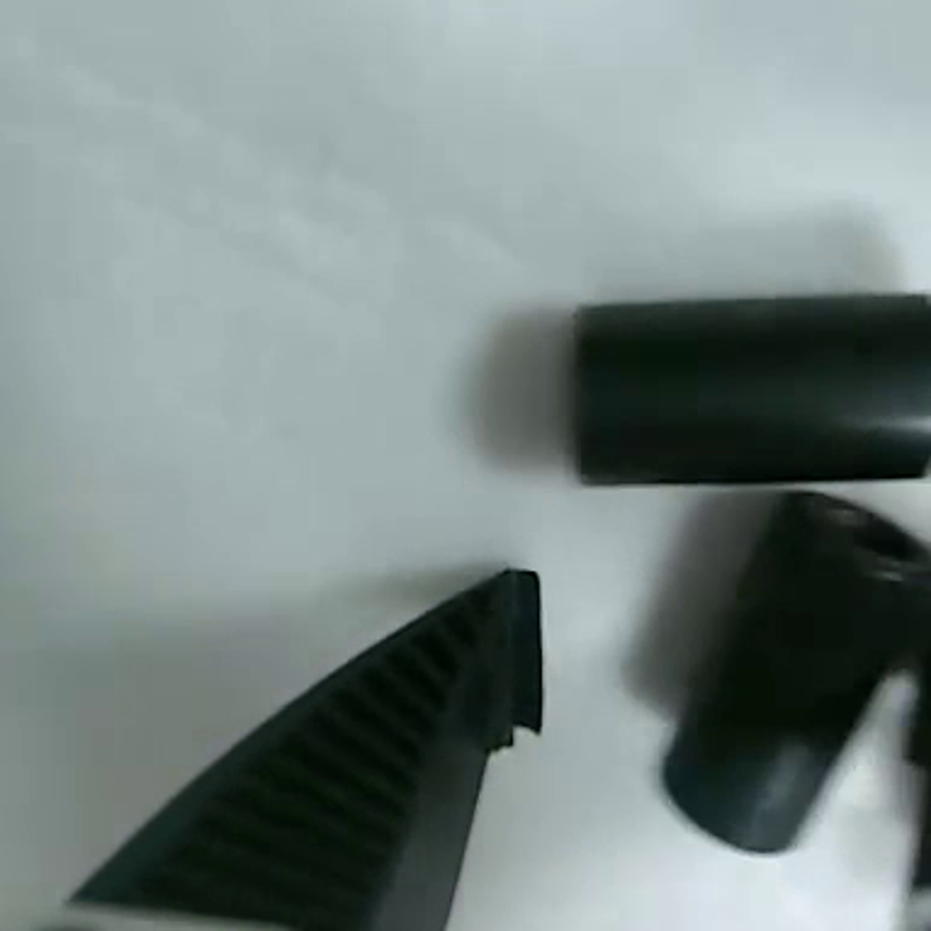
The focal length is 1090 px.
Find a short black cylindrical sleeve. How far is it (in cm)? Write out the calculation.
Position in the image: (798, 686)
Edge pixels: (711, 834), (886, 523)
Size in pixels = √((886 − 711)² + (834 − 523)²) = 357 px
Actual size ≈ 3.6 cm
Depth = focal length × actual size / size in pixels = 1090 × 3.6 / 357 = 11.0 cm
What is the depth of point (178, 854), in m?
0.09
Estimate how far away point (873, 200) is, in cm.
10.1
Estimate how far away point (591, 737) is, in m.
0.12
